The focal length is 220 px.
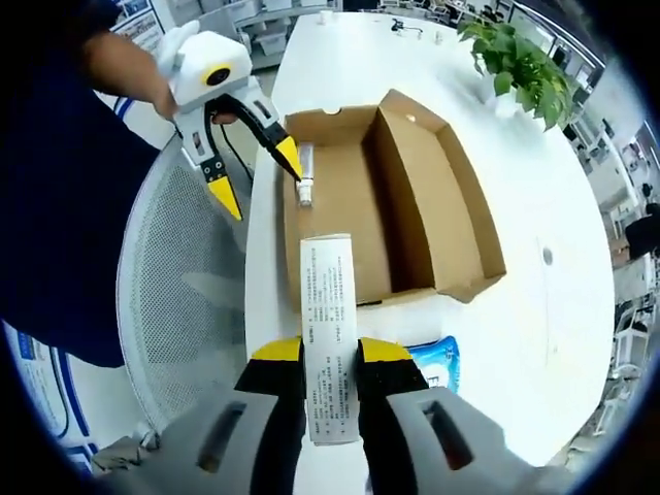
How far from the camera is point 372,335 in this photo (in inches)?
11.00

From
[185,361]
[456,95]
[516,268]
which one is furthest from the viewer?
[456,95]

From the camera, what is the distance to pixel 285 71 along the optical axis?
496 mm

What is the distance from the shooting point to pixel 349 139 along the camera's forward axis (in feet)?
1.20

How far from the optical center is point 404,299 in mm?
209

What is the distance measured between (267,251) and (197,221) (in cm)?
12.3

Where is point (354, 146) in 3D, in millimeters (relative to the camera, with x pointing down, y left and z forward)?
(-181, -44, 375)

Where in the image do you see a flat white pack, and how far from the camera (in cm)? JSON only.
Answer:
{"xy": [328, 329], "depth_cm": 10.3}

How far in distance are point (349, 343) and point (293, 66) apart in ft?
2.43

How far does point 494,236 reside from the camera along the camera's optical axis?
269mm

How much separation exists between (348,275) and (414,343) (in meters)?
0.23

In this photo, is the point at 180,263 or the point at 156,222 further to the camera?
the point at 180,263

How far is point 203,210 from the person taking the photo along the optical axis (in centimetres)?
30.1

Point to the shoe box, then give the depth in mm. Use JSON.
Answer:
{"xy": [443, 196], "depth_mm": 285}

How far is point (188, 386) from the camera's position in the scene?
191mm

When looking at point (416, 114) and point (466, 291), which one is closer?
point (466, 291)

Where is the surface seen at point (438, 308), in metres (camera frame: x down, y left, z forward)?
(0.097, -0.161, 0.284)

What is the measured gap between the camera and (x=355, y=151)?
0.37 metres

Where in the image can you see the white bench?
[578,206]

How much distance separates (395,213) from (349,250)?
210 millimetres
